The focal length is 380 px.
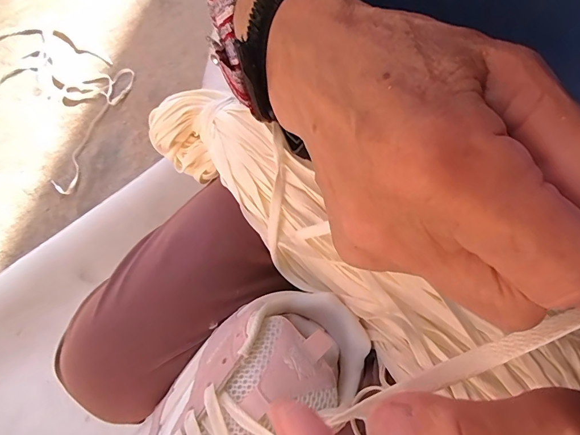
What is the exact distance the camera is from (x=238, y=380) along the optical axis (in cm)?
24.4

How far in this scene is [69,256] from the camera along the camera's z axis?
29.15 inches

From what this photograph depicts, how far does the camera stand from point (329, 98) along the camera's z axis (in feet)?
0.372

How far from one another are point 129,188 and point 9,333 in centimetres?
34.0

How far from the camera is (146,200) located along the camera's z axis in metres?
0.757

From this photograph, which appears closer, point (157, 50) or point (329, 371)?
point (329, 371)

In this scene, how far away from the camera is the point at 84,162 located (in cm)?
88.6

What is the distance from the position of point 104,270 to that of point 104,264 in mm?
11

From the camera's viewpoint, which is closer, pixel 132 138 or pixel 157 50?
pixel 132 138

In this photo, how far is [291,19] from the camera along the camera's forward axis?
13.8cm

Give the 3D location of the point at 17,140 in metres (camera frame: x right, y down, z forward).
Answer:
(-0.661, -0.188, 0.958)

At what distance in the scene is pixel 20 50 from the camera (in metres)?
1.091

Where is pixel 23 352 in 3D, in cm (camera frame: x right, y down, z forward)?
(-49.1, 25.1, 72.6)

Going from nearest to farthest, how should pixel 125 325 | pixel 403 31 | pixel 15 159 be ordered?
pixel 403 31, pixel 125 325, pixel 15 159

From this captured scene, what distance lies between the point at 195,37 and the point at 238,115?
2.674ft

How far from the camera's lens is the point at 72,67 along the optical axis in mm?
1009

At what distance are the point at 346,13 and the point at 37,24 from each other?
1378 millimetres

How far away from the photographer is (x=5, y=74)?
107.2 cm

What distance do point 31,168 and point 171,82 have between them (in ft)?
1.258

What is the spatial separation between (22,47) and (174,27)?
44.7 cm

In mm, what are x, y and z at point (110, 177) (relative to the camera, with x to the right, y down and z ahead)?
(-397, -89, 862)

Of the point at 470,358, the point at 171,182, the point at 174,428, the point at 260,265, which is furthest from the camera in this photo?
the point at 171,182

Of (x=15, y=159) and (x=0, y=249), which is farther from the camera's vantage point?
(x=15, y=159)
